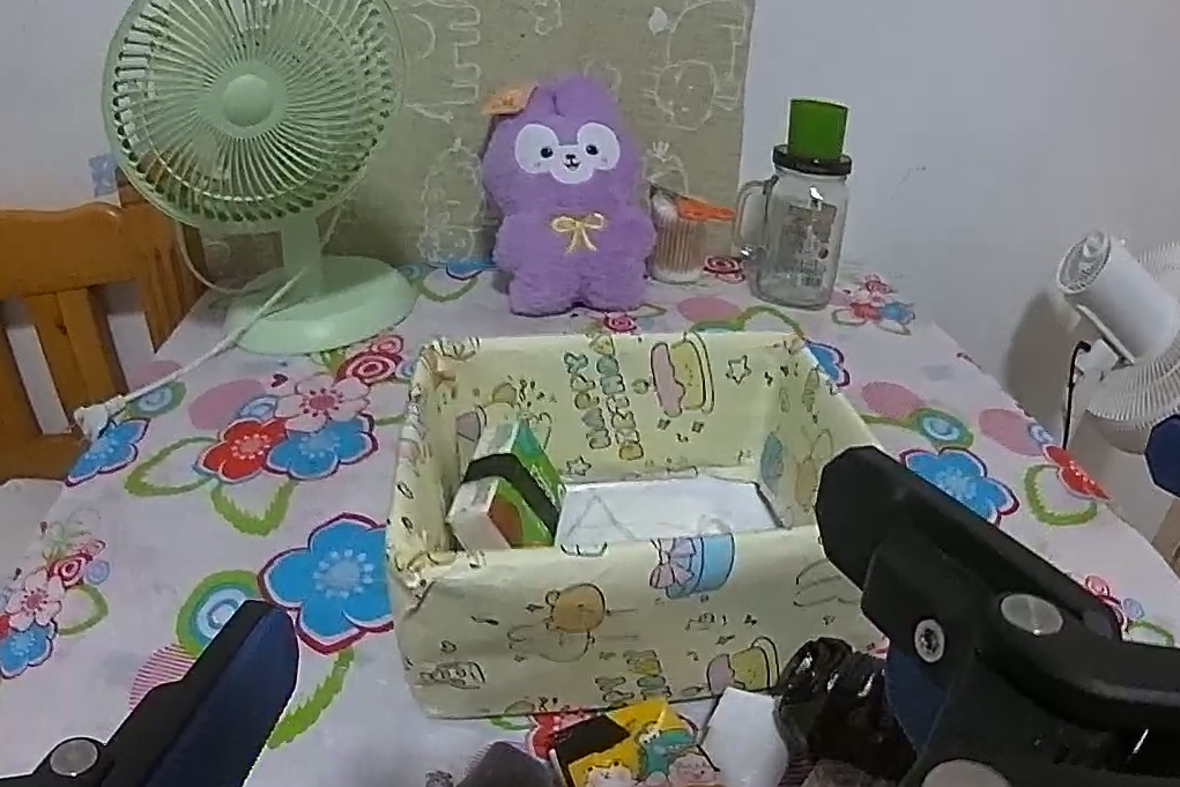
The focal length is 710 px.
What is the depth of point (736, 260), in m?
0.72
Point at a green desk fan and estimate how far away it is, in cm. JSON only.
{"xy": [250, 117], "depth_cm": 39.1}
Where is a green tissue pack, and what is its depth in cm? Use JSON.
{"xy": [516, 487], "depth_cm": 32.1}
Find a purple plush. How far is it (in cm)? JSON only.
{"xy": [572, 199], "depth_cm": 56.9}
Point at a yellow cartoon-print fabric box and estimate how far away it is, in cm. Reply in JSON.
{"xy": [579, 624], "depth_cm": 23.1}
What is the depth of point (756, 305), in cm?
62.7
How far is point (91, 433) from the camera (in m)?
0.42
